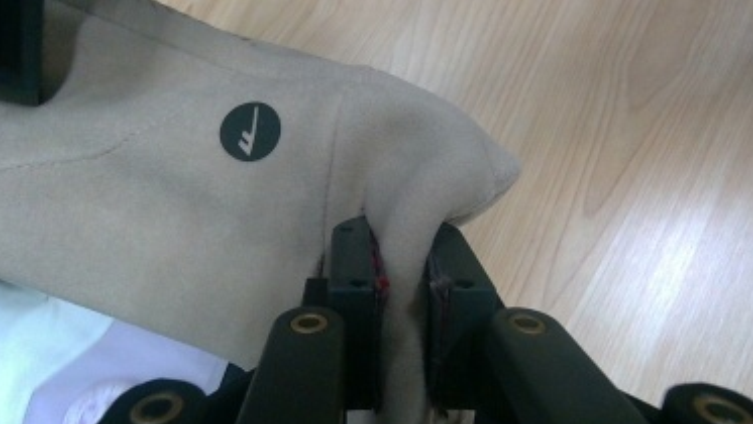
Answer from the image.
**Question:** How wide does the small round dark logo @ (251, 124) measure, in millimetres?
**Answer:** Around 17 millimetres, I'd say.

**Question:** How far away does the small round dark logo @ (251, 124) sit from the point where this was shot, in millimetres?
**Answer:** The small round dark logo @ (251, 124) sits about 124 millimetres away.

